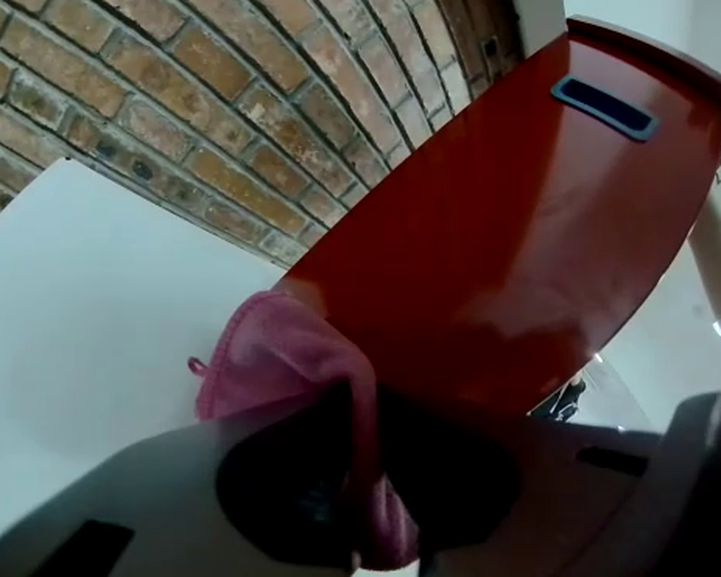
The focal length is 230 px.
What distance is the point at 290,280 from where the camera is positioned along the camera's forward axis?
0.687ft

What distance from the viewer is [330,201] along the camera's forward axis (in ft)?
1.420

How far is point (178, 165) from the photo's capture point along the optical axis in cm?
26.1

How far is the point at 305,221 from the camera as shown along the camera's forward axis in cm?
44.2

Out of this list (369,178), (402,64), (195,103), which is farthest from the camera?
(369,178)

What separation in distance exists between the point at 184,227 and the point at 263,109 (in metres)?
0.221

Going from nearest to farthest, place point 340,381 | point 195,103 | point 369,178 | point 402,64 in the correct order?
point 340,381 < point 195,103 < point 402,64 < point 369,178

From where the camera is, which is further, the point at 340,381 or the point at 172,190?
the point at 172,190

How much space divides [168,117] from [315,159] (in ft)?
0.757

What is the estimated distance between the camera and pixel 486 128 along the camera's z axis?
0.476ft

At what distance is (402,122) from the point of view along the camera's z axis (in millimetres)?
362

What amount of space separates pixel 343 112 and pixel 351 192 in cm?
15.2

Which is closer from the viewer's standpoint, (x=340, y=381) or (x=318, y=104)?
(x=340, y=381)

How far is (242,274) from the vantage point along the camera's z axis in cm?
39.1

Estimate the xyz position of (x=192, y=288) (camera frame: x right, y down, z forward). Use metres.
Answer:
(-0.238, 0.003, 0.291)

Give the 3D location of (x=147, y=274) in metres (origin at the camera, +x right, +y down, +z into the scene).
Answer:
(-0.270, -0.013, 0.235)

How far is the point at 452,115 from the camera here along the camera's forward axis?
0.386m

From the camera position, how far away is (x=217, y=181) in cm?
30.8

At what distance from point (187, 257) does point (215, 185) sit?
120 mm

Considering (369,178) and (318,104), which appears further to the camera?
(369,178)

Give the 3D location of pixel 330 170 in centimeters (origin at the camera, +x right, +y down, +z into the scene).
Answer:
(-5.3, -21.0, 38.2)

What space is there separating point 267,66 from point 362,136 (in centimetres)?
18.9

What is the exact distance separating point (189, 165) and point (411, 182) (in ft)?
1.062
